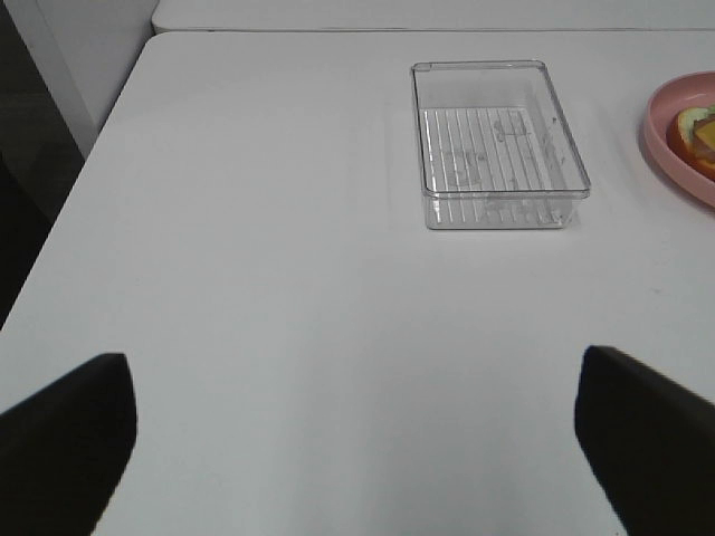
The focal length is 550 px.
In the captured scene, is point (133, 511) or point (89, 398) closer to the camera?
point (89, 398)

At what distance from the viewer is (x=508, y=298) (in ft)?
1.408

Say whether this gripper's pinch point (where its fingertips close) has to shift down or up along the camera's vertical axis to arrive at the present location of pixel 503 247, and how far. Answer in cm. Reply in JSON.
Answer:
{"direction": "up", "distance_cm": 2.8}

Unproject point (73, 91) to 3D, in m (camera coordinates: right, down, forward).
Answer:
(-0.271, -0.146, 0.534)

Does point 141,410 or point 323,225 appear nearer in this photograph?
point 141,410

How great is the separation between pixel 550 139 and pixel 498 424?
0.277 m

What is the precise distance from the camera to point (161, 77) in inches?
24.81

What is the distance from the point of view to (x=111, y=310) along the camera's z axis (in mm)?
426

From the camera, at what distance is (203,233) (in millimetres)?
476

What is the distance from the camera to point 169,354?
0.400 m

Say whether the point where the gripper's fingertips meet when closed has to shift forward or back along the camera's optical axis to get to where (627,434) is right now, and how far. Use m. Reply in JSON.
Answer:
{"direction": "back", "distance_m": 0.018}

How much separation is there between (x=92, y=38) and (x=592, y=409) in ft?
1.942

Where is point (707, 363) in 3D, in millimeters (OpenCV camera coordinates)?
(248, 85, 392)

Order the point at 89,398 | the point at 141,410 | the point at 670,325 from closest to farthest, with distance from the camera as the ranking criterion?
the point at 89,398 → the point at 141,410 → the point at 670,325

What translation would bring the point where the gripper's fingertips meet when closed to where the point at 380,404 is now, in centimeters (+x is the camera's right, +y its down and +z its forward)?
(1.7, 7.7, 25.2)

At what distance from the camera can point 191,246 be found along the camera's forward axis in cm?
46.7

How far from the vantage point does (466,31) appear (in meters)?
0.689

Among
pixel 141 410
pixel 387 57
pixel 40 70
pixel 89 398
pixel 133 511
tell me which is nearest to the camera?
pixel 89 398

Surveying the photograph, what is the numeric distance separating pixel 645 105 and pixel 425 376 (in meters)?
0.406

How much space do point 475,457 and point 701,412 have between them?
28.2cm

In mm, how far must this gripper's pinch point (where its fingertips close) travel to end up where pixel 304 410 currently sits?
265

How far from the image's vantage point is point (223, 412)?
1.218 ft

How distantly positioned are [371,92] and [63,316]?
37.7cm

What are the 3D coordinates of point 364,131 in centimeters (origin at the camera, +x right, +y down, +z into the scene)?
(1.0, -11.5, 56.5)

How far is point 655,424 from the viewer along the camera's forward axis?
0.095m

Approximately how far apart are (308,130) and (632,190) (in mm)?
314

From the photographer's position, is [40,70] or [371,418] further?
[40,70]
